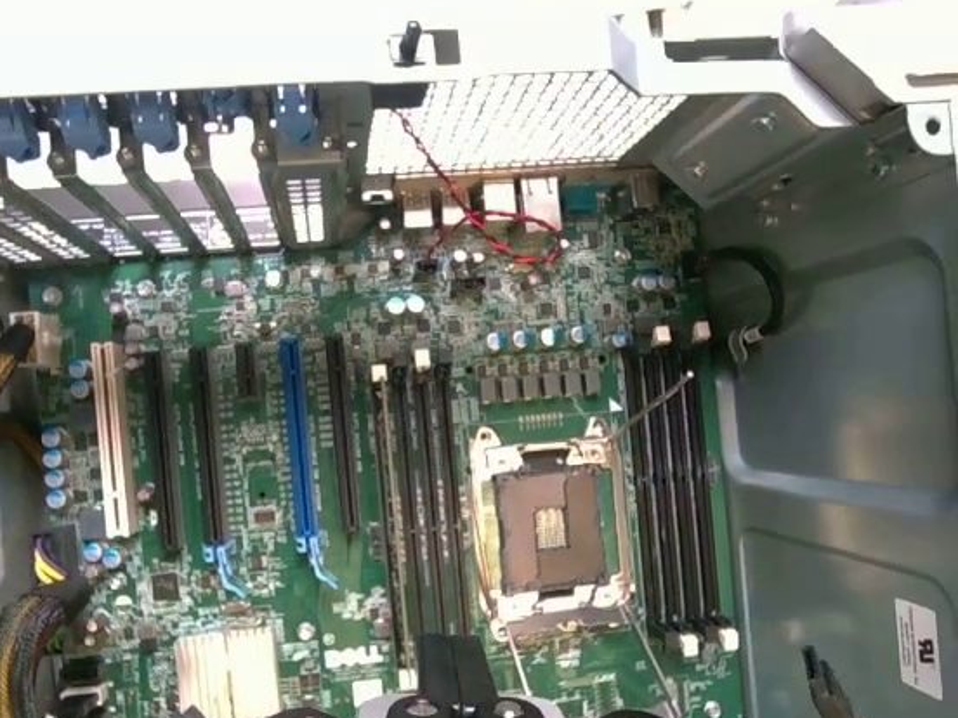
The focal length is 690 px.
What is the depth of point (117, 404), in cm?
30.0
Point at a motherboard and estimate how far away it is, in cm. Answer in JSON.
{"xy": [323, 456], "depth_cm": 32.2}
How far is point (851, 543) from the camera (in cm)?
26.2
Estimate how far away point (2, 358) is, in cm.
24.4
